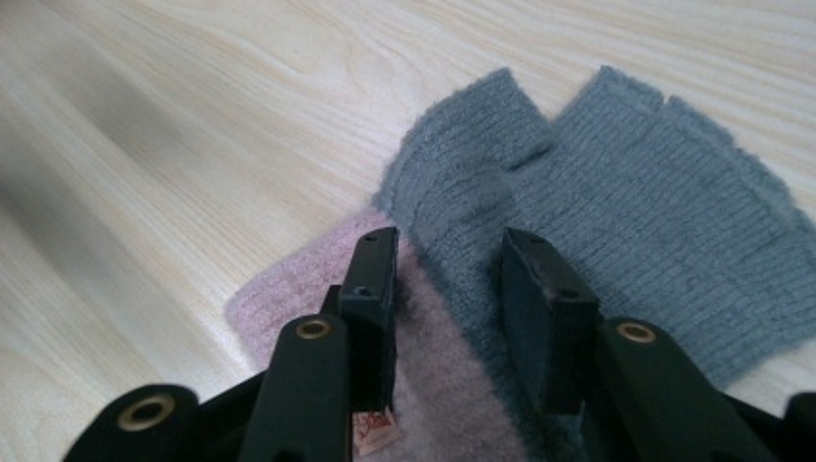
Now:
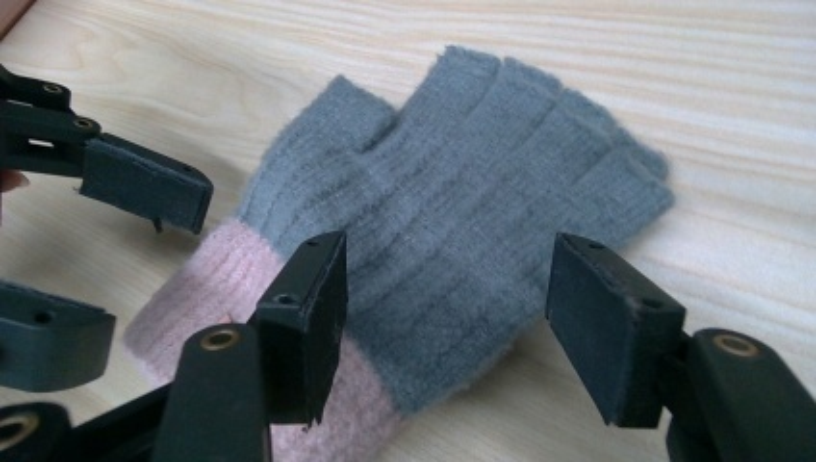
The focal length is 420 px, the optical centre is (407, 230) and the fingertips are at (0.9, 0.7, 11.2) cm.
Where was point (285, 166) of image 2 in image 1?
[435, 159]
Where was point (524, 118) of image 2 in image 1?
[692, 174]
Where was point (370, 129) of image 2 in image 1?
[524, 148]
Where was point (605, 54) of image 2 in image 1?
[780, 117]
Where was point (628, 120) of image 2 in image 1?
[802, 200]
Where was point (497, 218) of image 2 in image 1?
[649, 284]
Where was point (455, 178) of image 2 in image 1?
[606, 226]
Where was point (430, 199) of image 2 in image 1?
[575, 246]
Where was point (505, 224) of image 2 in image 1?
[658, 293]
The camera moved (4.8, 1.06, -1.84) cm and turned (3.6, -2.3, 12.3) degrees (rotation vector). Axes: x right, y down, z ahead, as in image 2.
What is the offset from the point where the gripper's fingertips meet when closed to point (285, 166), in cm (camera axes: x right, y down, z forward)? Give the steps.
Same point in image 1: (435, 159)
Lens distortion: small
With the camera's turn undone = (435, 159) rotated by (-3.6, 2.3, -12.3) degrees = (439, 179)
Parallax in x = 439 - 285 = 154 px
Pixels from centre = 439 - 407 = 32 px
Depth = (focal length × move right - pixels from centre × move ahead) / parallax = (420 × 4.8 - 32 × (-1.84)) / 154 = (2016 - (-58.88)) / 154 = 2074.88 / 154 = 13.5 cm
Right of the camera = (x - centre x) × depth / focal length = (285 - 407) × 13.5 / 420 = -3.9 cm
Down from the camera = (y - centre y) × depth / focal length = (166 - 230) × 13.5 / 420 = -2.1 cm
From the fingertips = (right, down, depth) - fingertips = (-3.9, -2.1, 13.5) - (0.9, 0.7, 11.2) = (-4.8, -2.8, 2.3) cm
Would the fingertips close on that exact spot? no
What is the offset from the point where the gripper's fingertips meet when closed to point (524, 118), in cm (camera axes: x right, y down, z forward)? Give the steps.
Same point in image 1: (692, 174)
Lens distortion: small
With the camera's turn undone = (692, 174) rotated by (-3.6, 2.3, -12.3) degrees = (698, 137)
Parallax in x = 698 - 524 = 174 px
Pixels from centre = 698 - 407 = 291 px
Depth = (focal length × move right - pixels from centre × move ahead) / parallax = (420 × 4.8 - 291 × (-1.84)) / 174 = (2016 - (-535.44)) / 174 = 2551.44 / 174 = 14.7 cm
Right of the camera = (x - centre x) × depth / focal length = (524 - 407) × 14.7 / 420 = 4.1 cm
Down from the camera = (y - centre y) × depth / focal length = (118 - 230) × 14.7 / 420 = -3.9 cm
From the fingertips = (right, down, depth) - fingertips = (4.1, -3.9, 14.7) - (0.9, 0.7, 11.2) = (3.2, -4.6, 3.5) cm
Would the fingertips close on that exact spot? no
